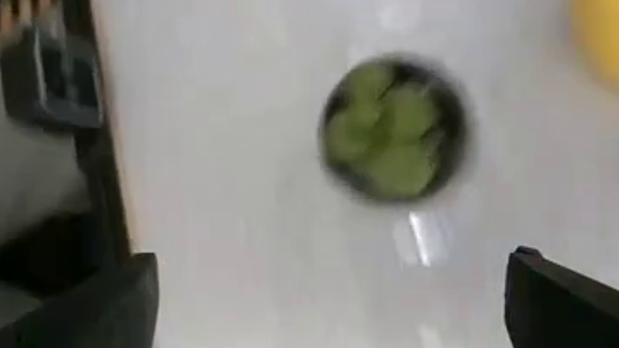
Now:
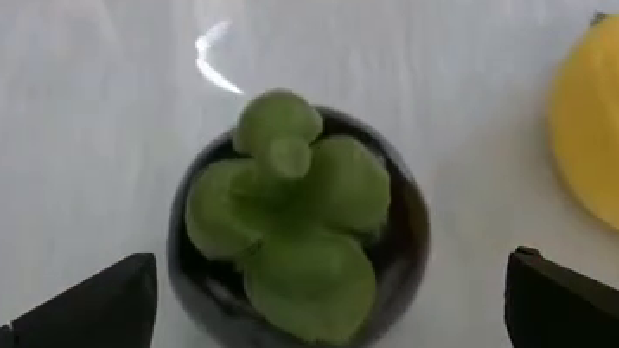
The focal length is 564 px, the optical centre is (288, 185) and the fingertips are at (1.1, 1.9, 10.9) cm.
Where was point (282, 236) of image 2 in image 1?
[374, 147]
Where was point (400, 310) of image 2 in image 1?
[454, 168]
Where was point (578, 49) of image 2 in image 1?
out of view
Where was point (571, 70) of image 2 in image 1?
out of view
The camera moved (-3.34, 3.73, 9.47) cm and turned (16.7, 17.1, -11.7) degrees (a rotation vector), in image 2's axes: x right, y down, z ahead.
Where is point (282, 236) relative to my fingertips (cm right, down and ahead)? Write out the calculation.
Same point in image 1: (374, 147)
Lens distortion: small
Without the rotation = (374, 147) rotated by (-16.7, -17.1, 11.7) degrees = (193, 315)
Parallax in x = 193 − 282 = -89 px
Pixels from centre = 193 − 288 = -95 px
Depth = (focal length × move right − pixels from centre × move ahead) ÷ parallax = (564 × (-3.34) − (-95) × 9.47) ÷ (-89) = (-1883.76 − (-899.65)) ÷ (-89) = -984.11 ÷ (-89) = 11.1 cm
Right of the camera = (x − centre x) × depth ÷ focal length = (282 − 288) × 11.1 ÷ 564 = -0.1 cm
Down from the camera = (y − centre y) × depth ÷ focal length = (236 − 185) × 11.1 ÷ 564 = 1.0 cm
Offset = (right, down, depth) − fingertips = (-0.1, 1.0, 11.1) − (1.1, 1.9, 10.9) = (-1.2, -0.9, 0.2) cm
Would closing now pinch that exact spot? yes
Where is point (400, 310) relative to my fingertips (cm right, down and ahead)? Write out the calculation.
Same point in image 1: (454, 168)
Lens distortion: small
Without the rotation = (454, 168) rotated by (-16.7, -17.1, 11.7) degrees = (267, 350)
Parallax in x = 267 − 400 = -133 px
Pixels from centre = 267 − 288 = -21 px
Depth = (focal length × move right − pixels from centre × move ahead) ÷ parallax = (564 × (-3.34) − (-21) × 9.47) ÷ (-133) = (-1883.76 − (-198.87)) ÷ (-133) = -1684.89 ÷ (-133) = 12.7 cm
Right of the camera = (x − centre x) × depth ÷ focal length = (400 − 288) × 12.7 ÷ 564 = 2.5 cm
Down from the camera = (y − centre y) × depth ÷ focal length = (310 − 185) × 12.7 ÷ 564 = 2.8 cm
Offset = (right, down, depth) − fingertips = (2.5, 2.8, 12.7) − (1.1, 1.9, 10.9) = (1.4, 0.9, 1.8) cm
Would closing now pinch that exact spot? maybe
